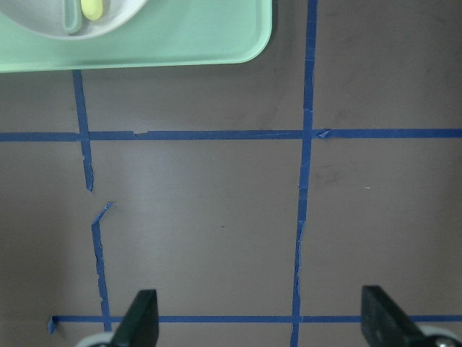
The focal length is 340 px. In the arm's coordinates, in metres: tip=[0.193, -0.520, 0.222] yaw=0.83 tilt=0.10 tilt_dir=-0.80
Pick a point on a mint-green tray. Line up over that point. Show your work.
Mint-green tray: pixel (172, 32)
Going straight down, the gripper lands at: (245, 183)
Error right in the image ~ -0.071 m
Error up in the image ~ 0.162 m
Image right, in the arm's axes = (cos(yaw), sin(yaw)) = (cos(0.83), sin(0.83)) = (0.675, 0.738)
Image up, in the arm's axes = (-sin(yaw), cos(yaw)) = (-0.738, 0.675)
Move = error right * image right + error up * image up = -0.071 * (0.675, 0.738) + 0.162 * (-0.738, 0.675) = (-0.167, 0.057) m
Target = tip + move = (0.193, -0.520) + (-0.167, 0.057) = (0.026, -0.463) m
Distance to move = sqrt((-0.167)**2 + 0.057**2) = 0.176 m
Already lined up (within 0.02 m)? 0.176 >= 0.02, so no
